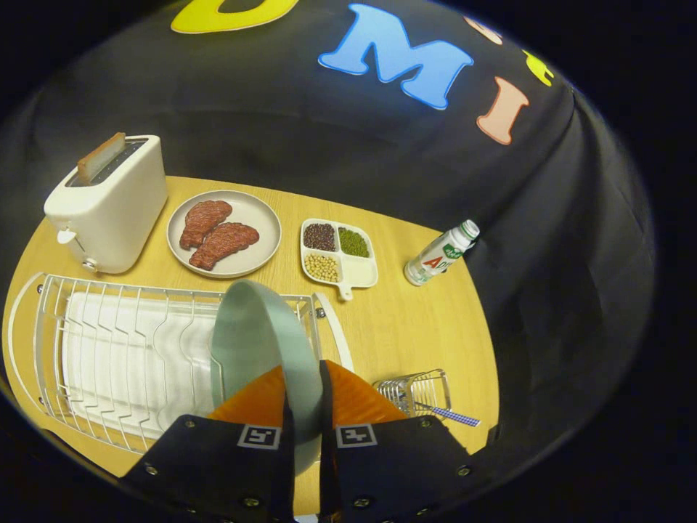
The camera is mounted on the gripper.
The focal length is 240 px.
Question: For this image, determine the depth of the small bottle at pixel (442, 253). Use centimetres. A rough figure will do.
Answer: 44

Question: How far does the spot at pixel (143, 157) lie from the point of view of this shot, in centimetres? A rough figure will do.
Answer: 22

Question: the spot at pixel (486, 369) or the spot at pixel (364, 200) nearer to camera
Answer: spot at pixel (486, 369)

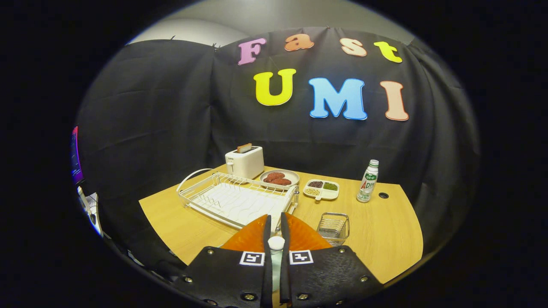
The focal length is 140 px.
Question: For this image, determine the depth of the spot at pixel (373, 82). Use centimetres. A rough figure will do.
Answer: 57

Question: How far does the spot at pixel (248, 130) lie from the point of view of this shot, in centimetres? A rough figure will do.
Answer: 97

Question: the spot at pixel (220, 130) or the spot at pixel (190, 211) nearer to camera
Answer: spot at pixel (190, 211)

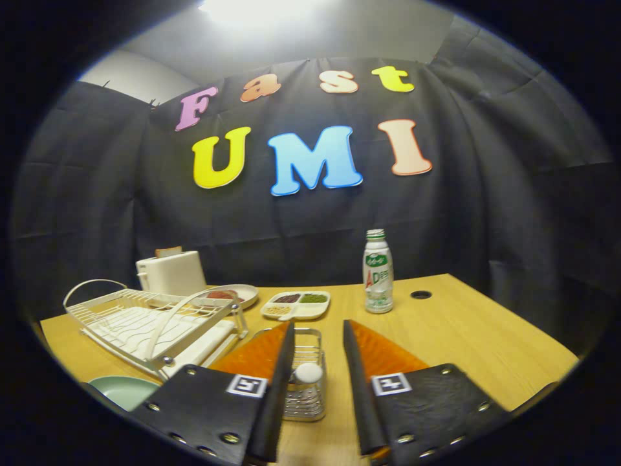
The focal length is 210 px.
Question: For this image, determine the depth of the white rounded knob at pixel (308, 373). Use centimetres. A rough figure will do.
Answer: 7

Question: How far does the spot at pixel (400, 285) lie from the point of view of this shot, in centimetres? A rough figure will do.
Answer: 59

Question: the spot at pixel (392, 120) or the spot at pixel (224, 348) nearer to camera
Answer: spot at pixel (224, 348)

